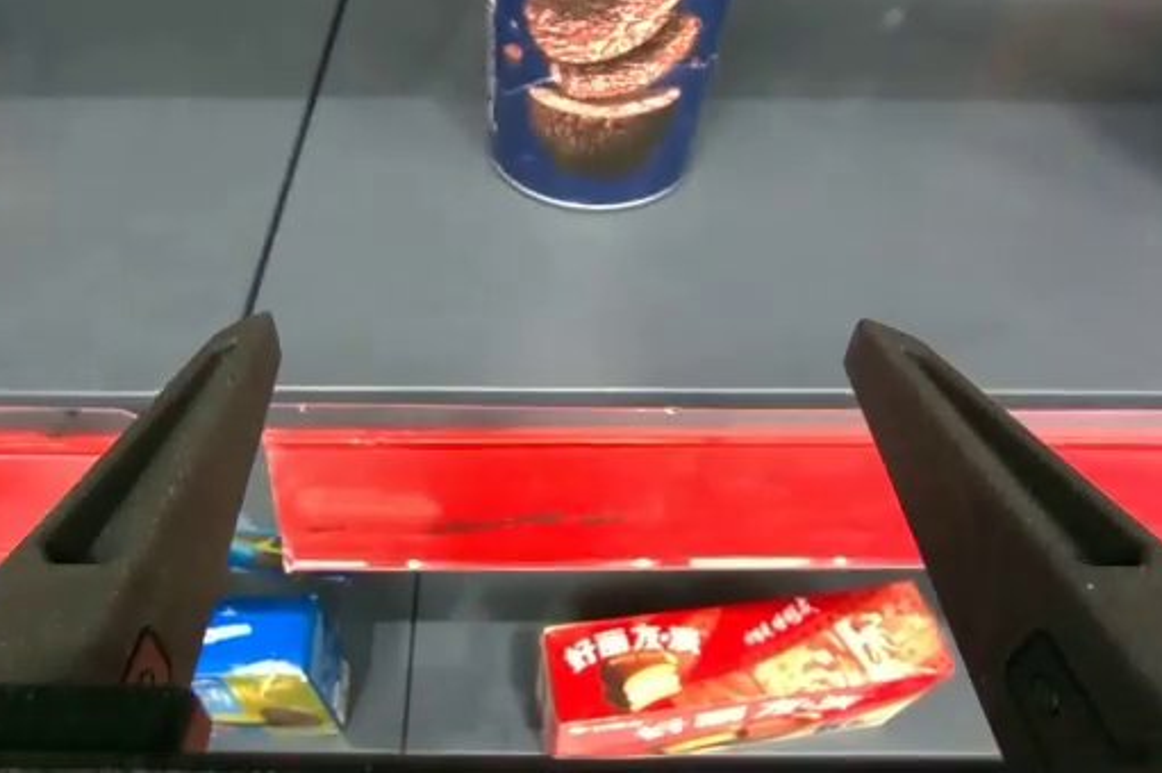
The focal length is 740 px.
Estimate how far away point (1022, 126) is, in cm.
25.1
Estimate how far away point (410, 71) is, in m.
0.27
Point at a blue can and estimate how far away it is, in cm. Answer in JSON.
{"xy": [606, 21], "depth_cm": 18.1}
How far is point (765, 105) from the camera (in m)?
0.26
